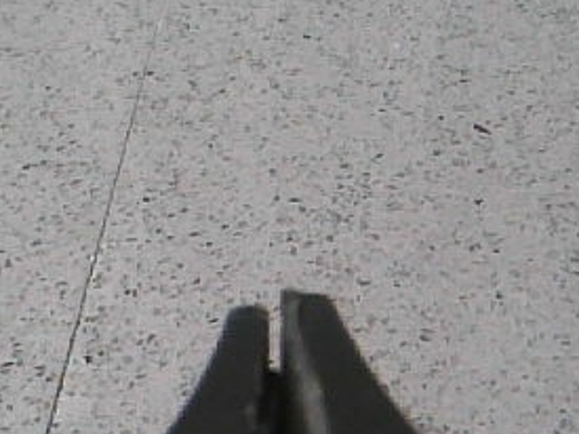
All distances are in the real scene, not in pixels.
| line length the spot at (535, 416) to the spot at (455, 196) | 3.1 inches |
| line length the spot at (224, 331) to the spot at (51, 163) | 10.1 inches |
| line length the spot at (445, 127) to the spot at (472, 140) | 0.4 inches |
